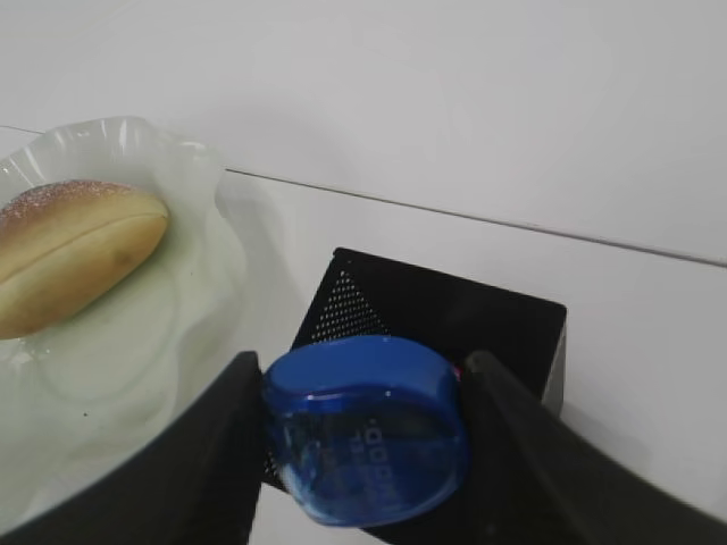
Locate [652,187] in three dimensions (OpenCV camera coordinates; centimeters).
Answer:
(13.8, -3.1, 27.1)

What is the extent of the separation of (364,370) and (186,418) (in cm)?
3.3

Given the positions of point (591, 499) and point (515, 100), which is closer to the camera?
point (591, 499)

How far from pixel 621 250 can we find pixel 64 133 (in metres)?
0.31

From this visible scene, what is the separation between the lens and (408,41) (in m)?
0.37

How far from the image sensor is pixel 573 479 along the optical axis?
72 mm

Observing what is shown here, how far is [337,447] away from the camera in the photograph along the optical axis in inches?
4.20

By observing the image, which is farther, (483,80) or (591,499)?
(483,80)

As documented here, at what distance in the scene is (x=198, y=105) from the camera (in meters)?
0.40

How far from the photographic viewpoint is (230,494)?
0.09m

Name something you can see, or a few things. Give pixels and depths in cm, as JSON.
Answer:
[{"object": "blue pencil sharpener", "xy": [366, 430], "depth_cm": 10.5}]

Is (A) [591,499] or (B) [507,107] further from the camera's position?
(B) [507,107]

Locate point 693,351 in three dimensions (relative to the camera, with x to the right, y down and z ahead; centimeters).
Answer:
(13.5, 4.1, 23.2)

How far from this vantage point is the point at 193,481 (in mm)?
74

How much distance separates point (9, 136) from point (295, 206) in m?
0.27

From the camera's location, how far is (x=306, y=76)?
38.0cm

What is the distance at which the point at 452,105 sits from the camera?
331mm

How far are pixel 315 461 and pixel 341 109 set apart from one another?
11.07 inches
